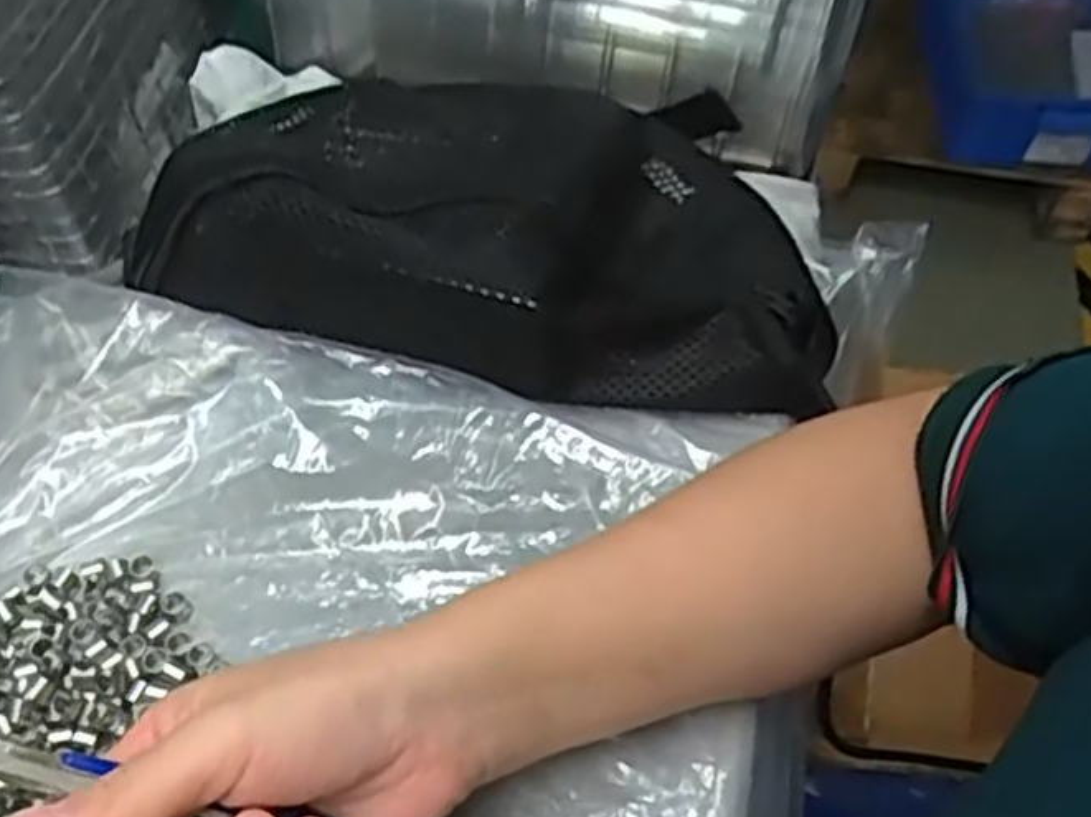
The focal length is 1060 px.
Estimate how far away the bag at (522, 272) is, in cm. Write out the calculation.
Edge pixels: (123, 263), (831, 312)
Physical span ≈ 30.4 cm
Span in pixels = √((831 − 123)² + (312 − 263)²) = 710 px
Depth = focal length × physical span ÷ span in pixels = 1060 × 30.4 ÷ 710 = 45.4 cm
